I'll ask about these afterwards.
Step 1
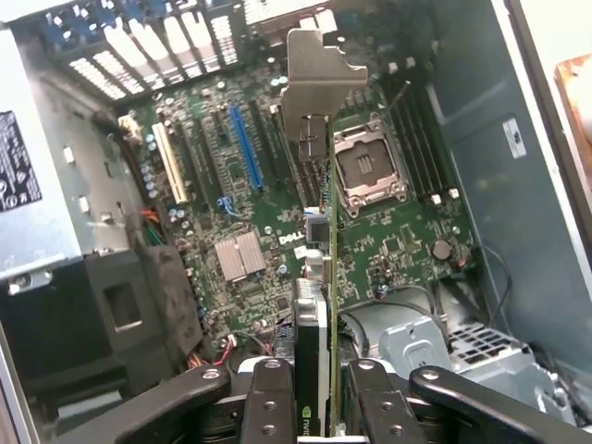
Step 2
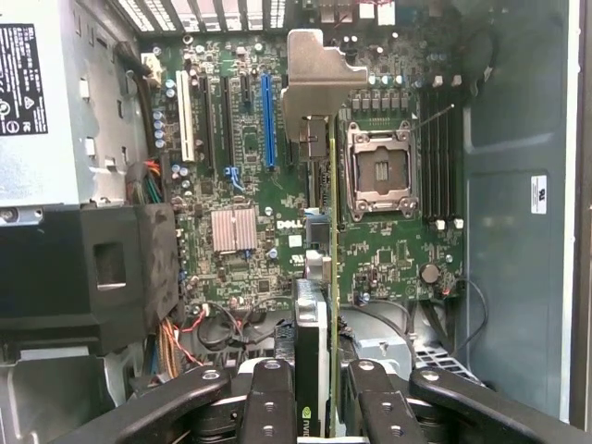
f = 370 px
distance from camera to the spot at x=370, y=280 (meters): 0.39
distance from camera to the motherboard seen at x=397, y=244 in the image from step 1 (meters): 0.40
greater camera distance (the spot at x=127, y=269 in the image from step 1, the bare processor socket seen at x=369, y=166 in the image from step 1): bare processor socket seen at x=369, y=166 in the image from step 1
